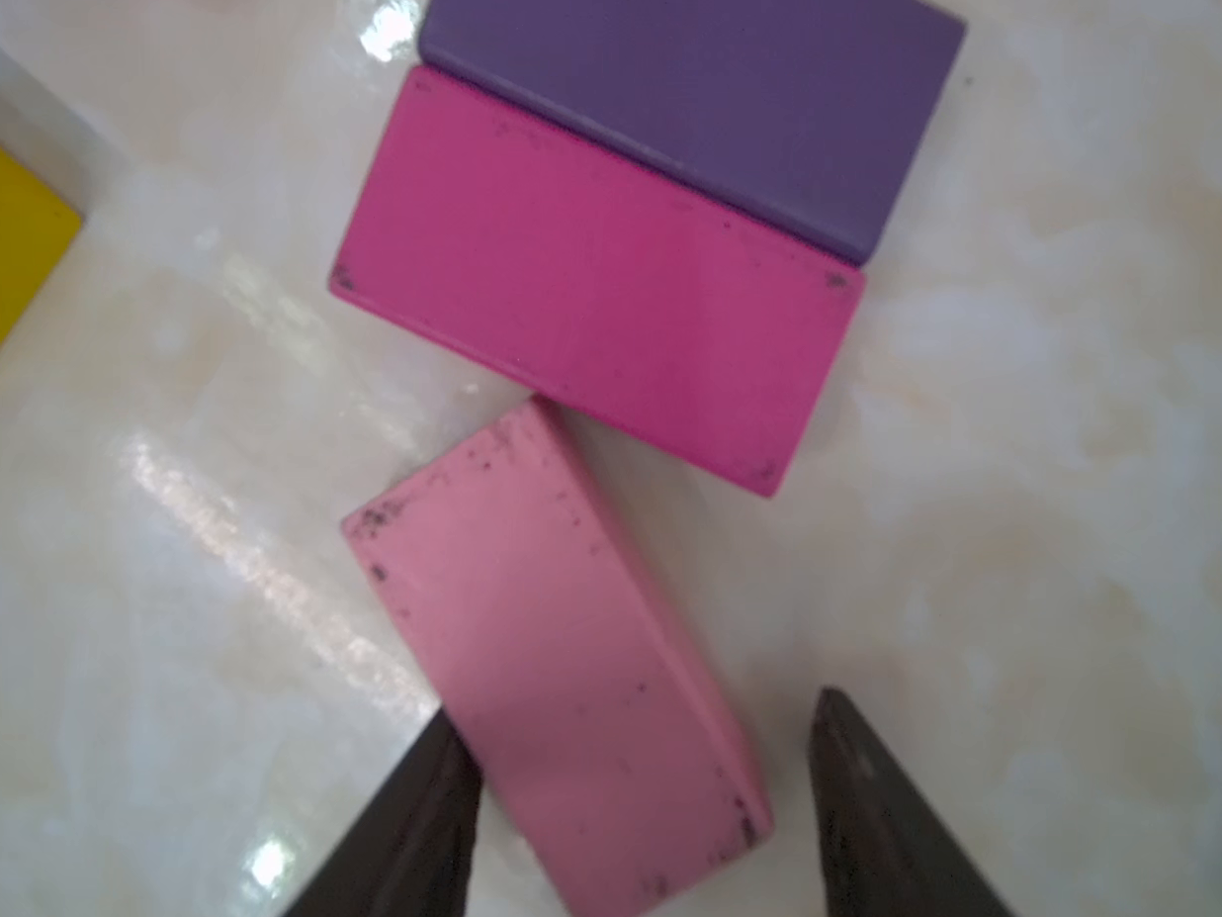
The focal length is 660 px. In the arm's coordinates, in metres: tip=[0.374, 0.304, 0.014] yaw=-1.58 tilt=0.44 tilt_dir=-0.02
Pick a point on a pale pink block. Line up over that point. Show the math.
Pale pink block: at (550, 644)
Spot straight below the gripper: (648, 739)
Gap right in the image ≈ -0.013 m
Gap up in the image ≈ 0.018 m
Image right, in the arm's axes = (cos(yaw), sin(yaw)) = (cos(-1.58), sin(-1.58)) = (-0.009, -1.000)
Image up, in the arm's axes = (-sin(yaw), cos(yaw)) = (1.000, -0.009)
Move = gap right × image right + gap up × image up = -0.013 × (-0.009, -1.000) + 0.018 × (1.000, -0.009) = (0.018, 0.013) m
Target = tip + move = (0.374, 0.304) + (0.018, 0.013) = (0.392, 0.317) m
Distance to move = √(0.018² + 0.013²) = 0.022 m
Lined up before moving (within 0.02 m)? 0.022 ≥ 0.02, so no
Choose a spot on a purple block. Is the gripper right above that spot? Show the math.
Purple block: at (694, 29)
Spot straight below the gripper: (648, 739)
Gap right in the image ≈ 0.004 m
Gap up in the image ≈ 0.087 m
Image right, in the arm's axes = (cos(yaw), sin(yaw)) = (cos(-1.58), sin(-1.58)) = (-0.009, -1.000)
Image up, in the arm's axes = (-sin(yaw), cos(yaw)) = (1.000, -0.009)
Move = gap right × image right + gap up × image up = 0.004 × (-0.009, -1.000) + 0.087 × (1.000, -0.009) = (0.087, -0.005) m
Target = tip + move = (0.374, 0.304) + (0.087, -0.005) = (0.461, 0.299) m
Distance to move = √(0.087² + (-0.005)²) = 0.087 m
Lined up (within 0.02 m)? 0.087 ≥ 0.02, so no
